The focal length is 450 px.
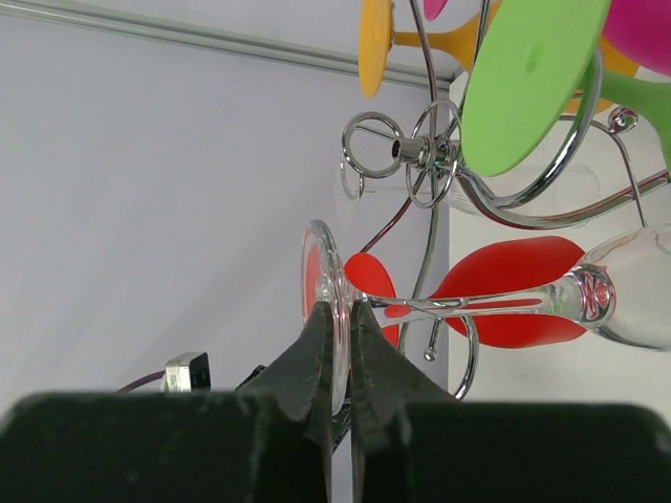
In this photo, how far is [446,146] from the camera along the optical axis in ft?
0.756

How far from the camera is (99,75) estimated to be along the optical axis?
31.29 inches

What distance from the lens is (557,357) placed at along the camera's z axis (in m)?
0.572

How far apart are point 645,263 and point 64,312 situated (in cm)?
79.6

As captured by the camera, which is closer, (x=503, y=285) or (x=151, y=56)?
(x=503, y=285)

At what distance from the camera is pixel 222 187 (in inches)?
32.34

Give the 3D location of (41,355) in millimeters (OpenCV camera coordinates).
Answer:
(-462, 164, 720)

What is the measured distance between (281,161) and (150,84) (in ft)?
0.870

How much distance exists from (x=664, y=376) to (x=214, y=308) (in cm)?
64.5

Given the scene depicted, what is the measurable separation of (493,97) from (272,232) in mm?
703

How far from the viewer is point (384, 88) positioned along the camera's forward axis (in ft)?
3.037

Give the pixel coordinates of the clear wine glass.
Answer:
(637, 303)

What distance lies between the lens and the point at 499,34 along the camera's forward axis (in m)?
0.158

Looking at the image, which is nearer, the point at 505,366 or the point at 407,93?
the point at 505,366

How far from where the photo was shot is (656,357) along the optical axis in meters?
0.439

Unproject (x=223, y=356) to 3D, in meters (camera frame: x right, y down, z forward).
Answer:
(-0.192, 0.182, 0.786)

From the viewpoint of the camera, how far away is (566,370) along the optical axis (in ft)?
1.818

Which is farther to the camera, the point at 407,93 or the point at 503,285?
the point at 407,93
